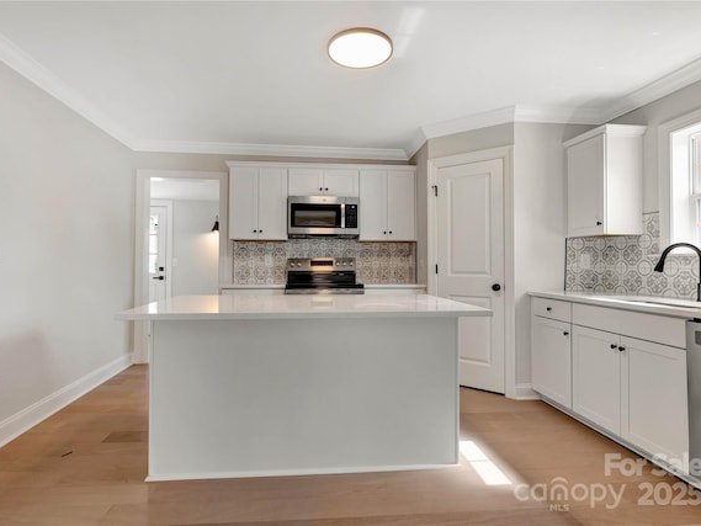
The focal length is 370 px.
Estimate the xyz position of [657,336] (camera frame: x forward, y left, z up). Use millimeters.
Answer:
(1964, -1587, -382)

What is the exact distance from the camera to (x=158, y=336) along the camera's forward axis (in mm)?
1764

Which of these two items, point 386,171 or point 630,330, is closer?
point 630,330

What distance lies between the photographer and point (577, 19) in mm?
1954

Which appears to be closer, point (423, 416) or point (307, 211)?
point (423, 416)

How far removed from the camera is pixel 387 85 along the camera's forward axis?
104 inches

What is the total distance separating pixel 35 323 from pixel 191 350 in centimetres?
144

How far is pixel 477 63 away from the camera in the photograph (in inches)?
93.1

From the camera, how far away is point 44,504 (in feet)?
5.23

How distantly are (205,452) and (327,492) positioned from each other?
24.7 inches

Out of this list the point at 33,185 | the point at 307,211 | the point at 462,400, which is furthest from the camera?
the point at 307,211

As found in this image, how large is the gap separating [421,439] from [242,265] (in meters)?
2.75

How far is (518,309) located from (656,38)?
1.92 metres

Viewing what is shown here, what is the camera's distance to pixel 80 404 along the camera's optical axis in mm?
2708

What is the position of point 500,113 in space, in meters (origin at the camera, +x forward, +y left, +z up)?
(3.09, -1.24, 1.23)

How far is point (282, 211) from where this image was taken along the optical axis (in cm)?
382

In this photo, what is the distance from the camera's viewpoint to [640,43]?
2.18m

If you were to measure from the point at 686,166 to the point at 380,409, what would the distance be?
2598 mm

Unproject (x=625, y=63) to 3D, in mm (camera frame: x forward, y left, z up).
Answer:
(2382, -1729, 1259)

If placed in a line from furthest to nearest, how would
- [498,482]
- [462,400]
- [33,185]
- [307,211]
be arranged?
[307,211] > [462,400] > [33,185] > [498,482]

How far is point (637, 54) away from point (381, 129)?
6.22 ft

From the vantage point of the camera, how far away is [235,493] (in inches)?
66.9

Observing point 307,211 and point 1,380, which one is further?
point 307,211
